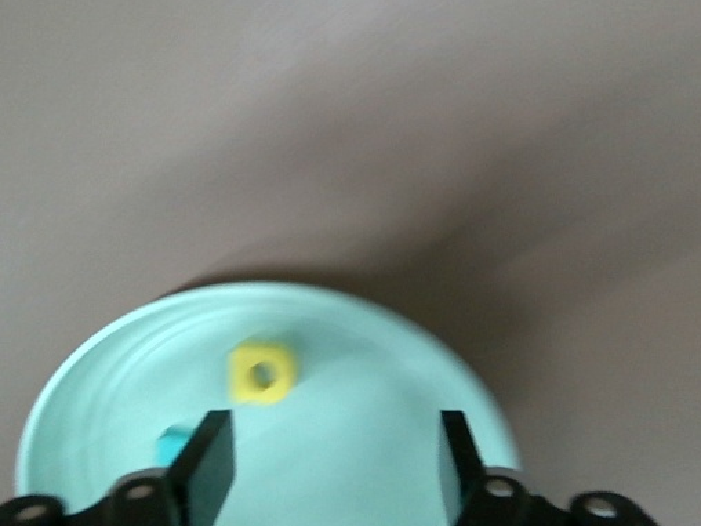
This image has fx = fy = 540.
* **wrist-cam gripper alignment to the green plate at pixel 89,378 (centimetres):** 10 left / 0 up
